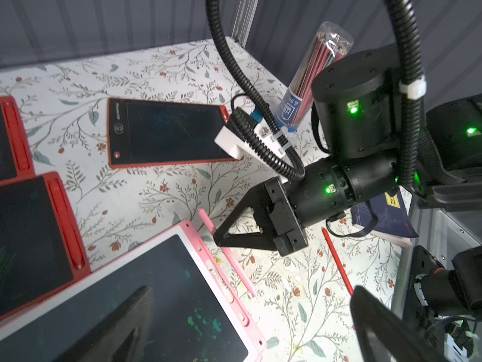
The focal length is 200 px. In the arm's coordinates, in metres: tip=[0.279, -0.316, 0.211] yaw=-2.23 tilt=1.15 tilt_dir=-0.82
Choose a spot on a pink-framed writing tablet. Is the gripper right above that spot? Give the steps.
Pink-framed writing tablet: pixel (185, 302)
Spot straight below the gripper: (198, 326)
Offset right in the picture ~ -0.019 m
Offset up in the picture ~ 0.023 m
Picture right, in the arm's axes = (cos(yaw), sin(yaw)) = (cos(-2.23), sin(-2.23)) = (-0.612, -0.790)
Picture up, in the arm's axes = (-sin(yaw), cos(yaw)) = (0.790, -0.612)
Move = offset right * picture right + offset up * picture up = -0.019 * (-0.612, -0.790) + 0.023 * (0.790, -0.612) = (0.030, 0.001) m
Goal = tip + move = (0.279, -0.316) + (0.030, 0.001) = (0.309, -0.315) m
Length of the move = sqrt(0.030**2 + 0.001**2) = 0.030 m
Lined up (within 0.02 m)? 0.030 >= 0.02, so no
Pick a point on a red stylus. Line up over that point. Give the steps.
Red stylus: pixel (326, 233)
Spot straight below the gripper: (198, 326)
Offset right in the picture ~ 0.213 m
Offset up in the picture ~ 0.137 m
Picture right, in the arm's axes = (cos(yaw), sin(yaw)) = (cos(-2.23), sin(-2.23)) = (-0.612, -0.790)
Picture up, in the arm's axes = (-sin(yaw), cos(yaw)) = (0.790, -0.612)
Move = offset right * picture right + offset up * picture up = 0.213 * (-0.612, -0.790) + 0.137 * (0.790, -0.612) = (-0.022, -0.252) m
Goal = tip + move = (0.279, -0.316) + (-0.022, -0.252) = (0.257, -0.568) m
Length of the move = sqrt((-0.022)**2 + (-0.252)**2) = 0.253 m
Lined up already (within 0.02 m)? 0.253 >= 0.02, so no
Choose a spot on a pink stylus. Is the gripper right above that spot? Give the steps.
Pink stylus: pixel (239, 270)
Spot straight below the gripper: (198, 326)
Offset right in the picture ~ 0.039 m
Offset up in the picture ~ 0.053 m
Picture right, in the arm's axes = (cos(yaw), sin(yaw)) = (cos(-2.23), sin(-2.23)) = (-0.612, -0.790)
Picture up, in the arm's axes = (-sin(yaw), cos(yaw)) = (0.790, -0.612)
Move = offset right * picture right + offset up * picture up = 0.039 * (-0.612, -0.790) + 0.053 * (0.790, -0.612) = (0.018, -0.063) m
Goal = tip + move = (0.279, -0.316) + (0.018, -0.063) = (0.297, -0.379) m
Length of the move = sqrt(0.018**2 + (-0.063)**2) = 0.066 m
Lined up (within 0.02 m)? 0.066 >= 0.02, so no
